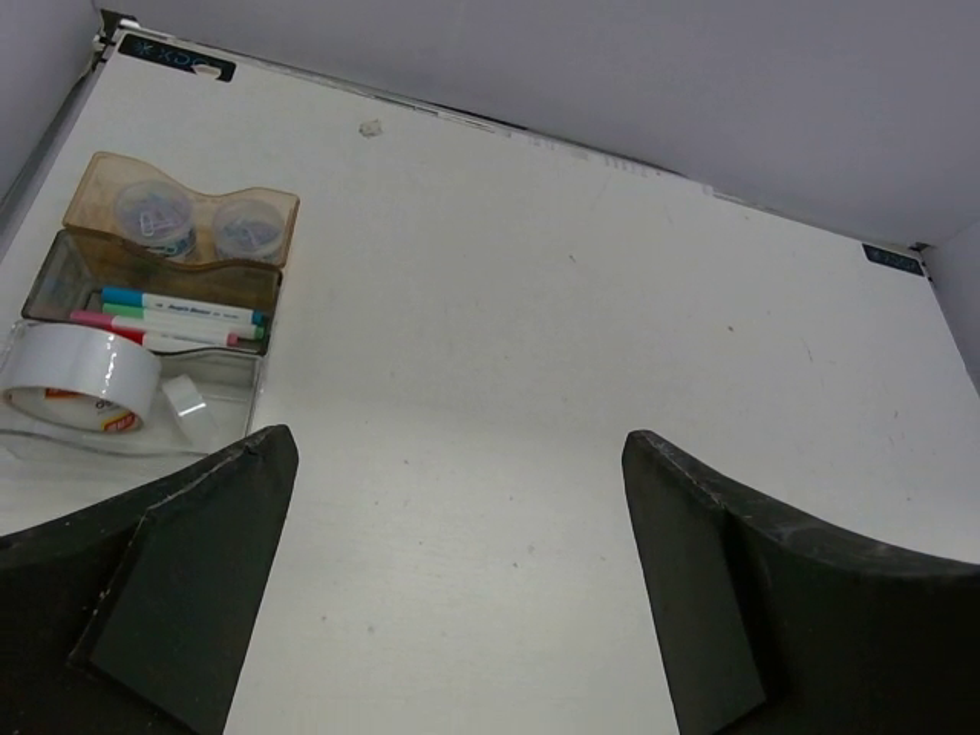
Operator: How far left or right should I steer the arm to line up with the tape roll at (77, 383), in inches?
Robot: left by 9.6 inches
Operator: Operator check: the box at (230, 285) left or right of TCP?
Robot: left
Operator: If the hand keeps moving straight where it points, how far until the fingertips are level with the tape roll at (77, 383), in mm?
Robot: approximately 145 millimeters
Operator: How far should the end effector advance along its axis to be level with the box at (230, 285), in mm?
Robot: approximately 283 millimeters
